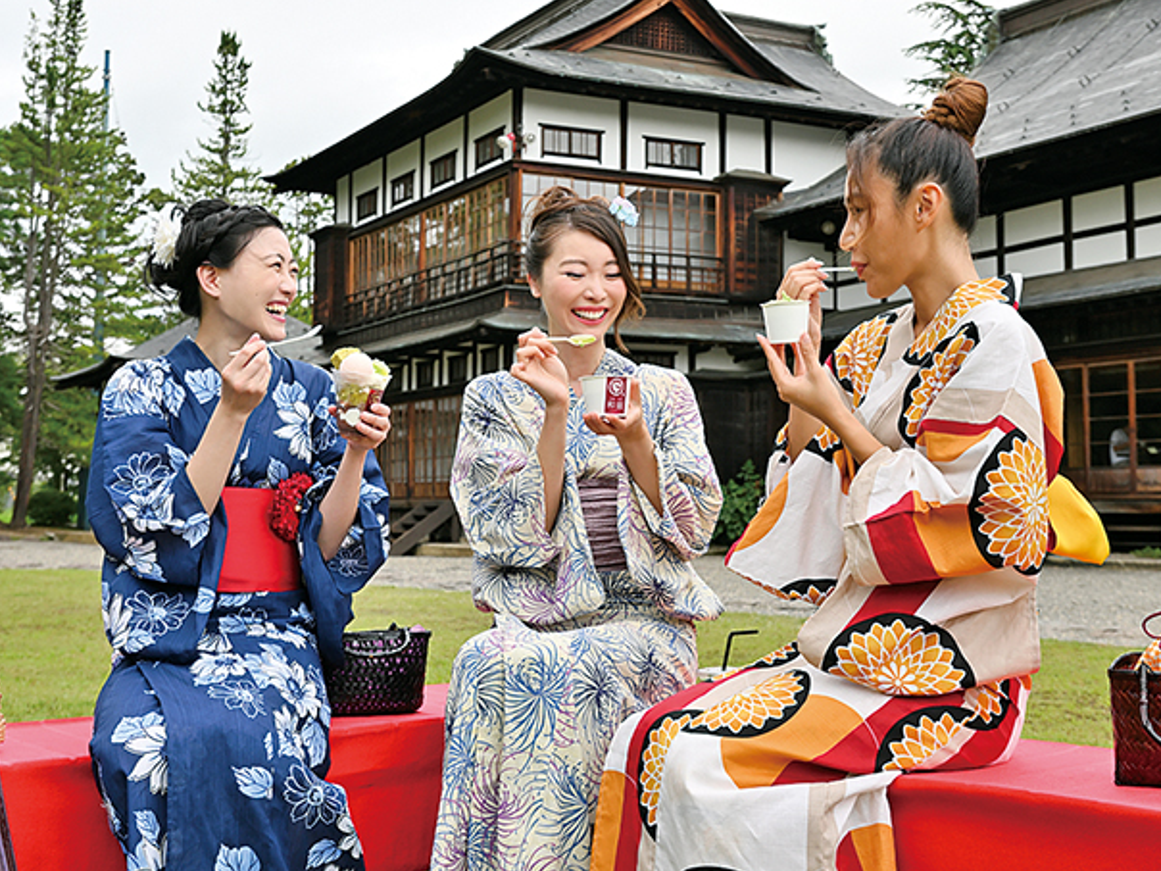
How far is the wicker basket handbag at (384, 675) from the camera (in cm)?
336.1
